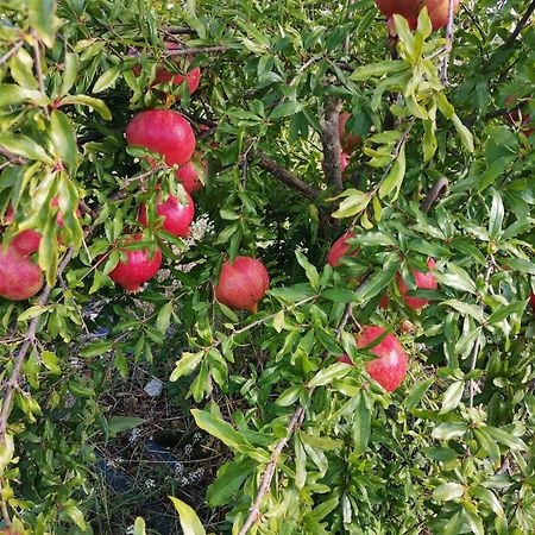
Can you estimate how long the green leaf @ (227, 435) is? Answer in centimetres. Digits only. 7.5
